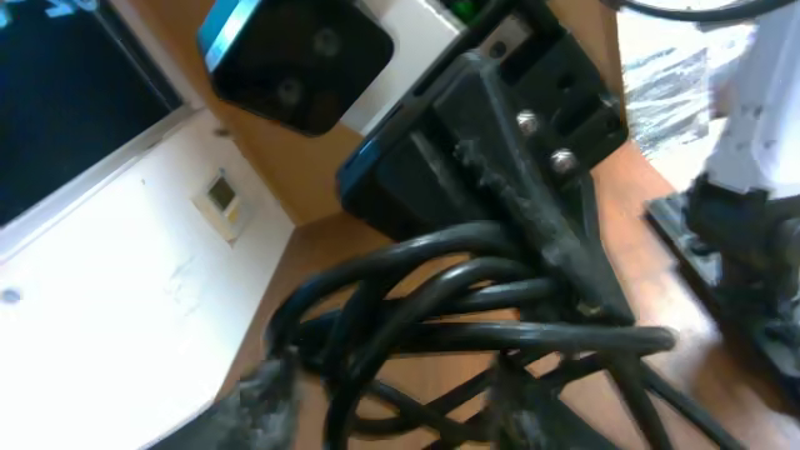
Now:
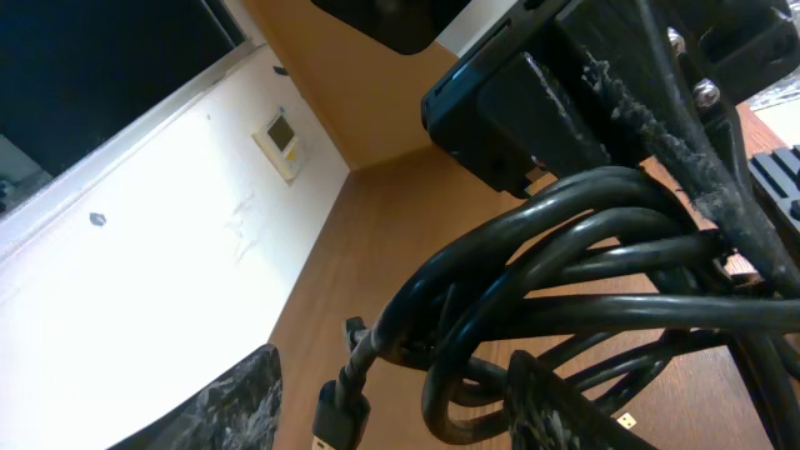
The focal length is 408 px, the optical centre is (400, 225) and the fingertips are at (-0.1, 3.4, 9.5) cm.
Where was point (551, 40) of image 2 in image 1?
[432, 122]
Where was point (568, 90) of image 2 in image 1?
[449, 163]
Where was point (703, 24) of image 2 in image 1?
[550, 108]
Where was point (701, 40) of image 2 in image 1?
[554, 119]
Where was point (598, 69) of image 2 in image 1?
[465, 147]
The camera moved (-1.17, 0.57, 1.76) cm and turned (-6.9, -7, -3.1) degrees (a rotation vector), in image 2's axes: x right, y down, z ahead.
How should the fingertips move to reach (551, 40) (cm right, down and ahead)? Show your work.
Same point in image 1: (432, 122)
Lens distortion: small
Without the rotation = (432, 122) rotated by (6.9, 7, 3.1) degrees = (492, 69)
Shift in x = 492 - 551 = -59 px
Pixels from centre = 492 - 400 = 92 px
Depth = (focal length * move right - pixels from centre * move ahead) / shift = (408 * (-1.17) - 92 * 1.76) / (-59) = (-477.36 - 161.92) / (-59) = -639.28 / (-59) = 10.8 cm
Right of the camera = (x - centre x) * depth / focal length = (551 - 400) * 10.8 / 408 = 4.0 cm
Down from the camera = (y - centre y) * depth / focal length = (40 - 225) * 10.8 / 408 = -4.9 cm
Offset = (right, down, depth) - fingertips = (4.0, -4.9, 10.8) - (-0.1, 3.4, 9.5) = (4.1, -8.3, 1.3) cm
Between the fingers? no
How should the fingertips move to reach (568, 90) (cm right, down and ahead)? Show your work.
Same point in image 1: (449, 163)
Lens distortion: small
Without the rotation = (449, 163) rotated by (6.9, 7, 3.1) degrees = (507, 114)
Shift in x = 507 - 568 = -61 px
Pixels from centre = 507 - 400 = 107 px
Depth = (focal length * move right - pixels from centre * move ahead) / shift = (408 * (-1.17) - 107 * 1.76) / (-61) = (-477.36 - 188.32) / (-61) = -665.68 / (-61) = 10.9 cm
Right of the camera = (x - centre x) * depth / focal length = (568 - 400) * 10.9 / 408 = 4.5 cm
Down from the camera = (y - centre y) * depth / focal length = (90 - 225) * 10.9 / 408 = -3.6 cm
Offset = (right, down, depth) - fingertips = (4.5, -3.6, 10.9) - (-0.1, 3.4, 9.5) = (4.6, -7.0, 1.4) cm
Between the fingers? no
